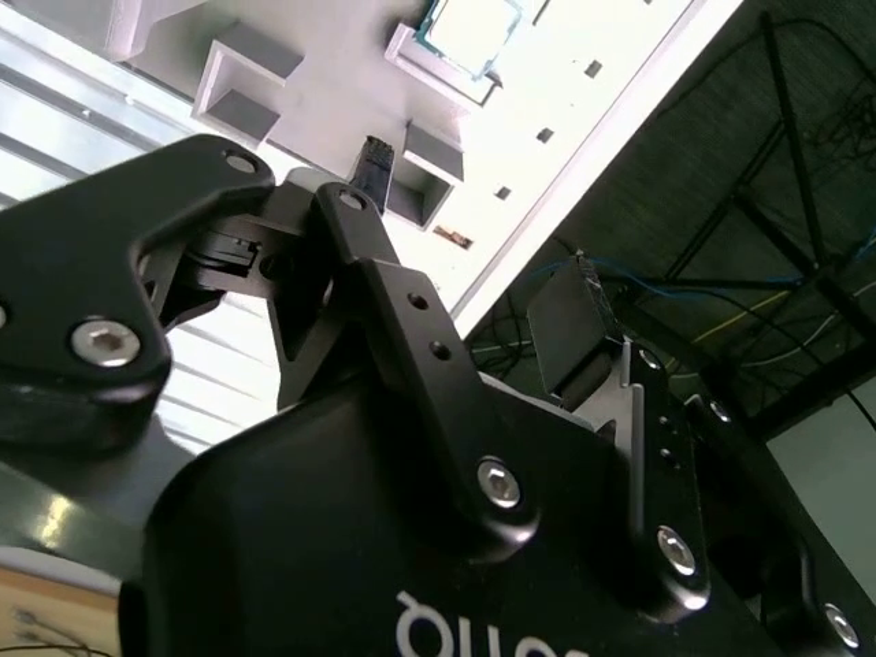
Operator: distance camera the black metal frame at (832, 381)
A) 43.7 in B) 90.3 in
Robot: A) 43.7 in
